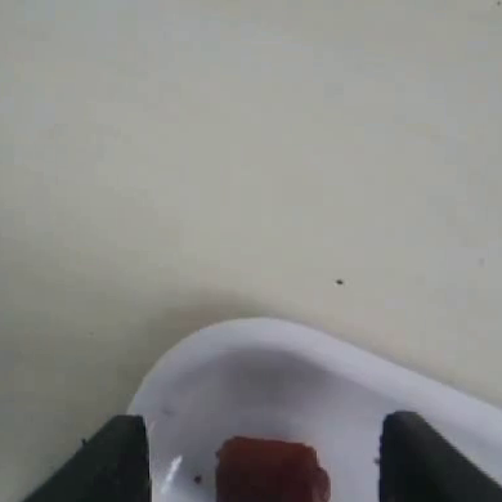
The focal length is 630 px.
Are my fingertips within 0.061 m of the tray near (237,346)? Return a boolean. true
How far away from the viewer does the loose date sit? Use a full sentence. Measured from the camera, the loose date is 0.128 m away.
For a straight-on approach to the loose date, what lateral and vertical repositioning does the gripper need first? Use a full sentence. Lining the jaws up with the loose date requires a translation of 0.001 m to the right and 0.011 m down.
